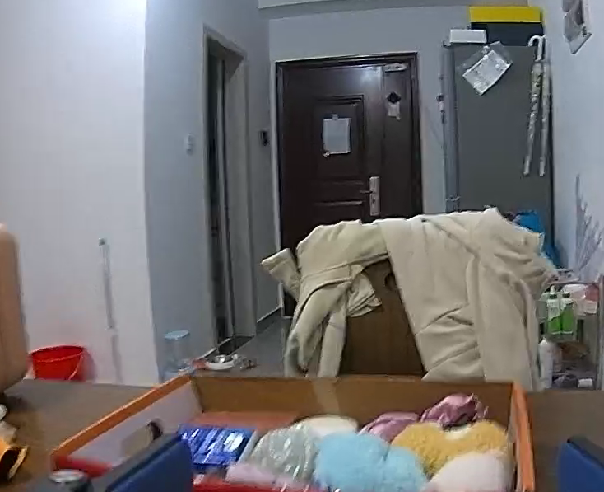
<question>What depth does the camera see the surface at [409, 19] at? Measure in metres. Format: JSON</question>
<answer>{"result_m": 4.70}</answer>
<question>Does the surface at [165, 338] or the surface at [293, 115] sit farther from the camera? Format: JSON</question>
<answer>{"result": "surface at [293, 115]"}</answer>
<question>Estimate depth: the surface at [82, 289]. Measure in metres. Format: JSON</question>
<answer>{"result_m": 3.08}</answer>
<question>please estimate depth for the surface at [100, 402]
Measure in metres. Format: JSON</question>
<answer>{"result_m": 0.74}</answer>
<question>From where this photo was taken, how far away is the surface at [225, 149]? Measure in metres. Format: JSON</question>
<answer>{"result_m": 4.27}</answer>
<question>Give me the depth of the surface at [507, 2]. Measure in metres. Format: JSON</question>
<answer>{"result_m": 3.54}</answer>
